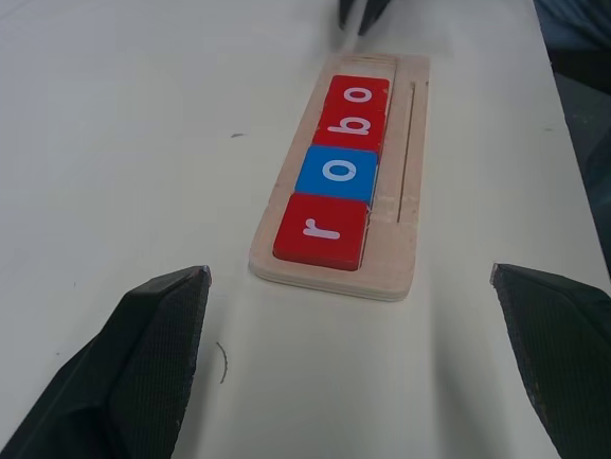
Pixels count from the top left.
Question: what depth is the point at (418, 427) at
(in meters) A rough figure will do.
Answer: The point at (418, 427) sits about 0.12 m away.

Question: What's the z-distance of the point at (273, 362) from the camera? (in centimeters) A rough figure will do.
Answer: About 13 cm.

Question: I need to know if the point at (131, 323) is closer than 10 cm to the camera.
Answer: Yes.

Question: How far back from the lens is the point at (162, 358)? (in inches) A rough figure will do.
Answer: Depth: 3 in.

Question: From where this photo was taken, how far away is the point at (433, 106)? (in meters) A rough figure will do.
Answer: Depth: 0.22 m.

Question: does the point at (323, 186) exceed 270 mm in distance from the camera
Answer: No.

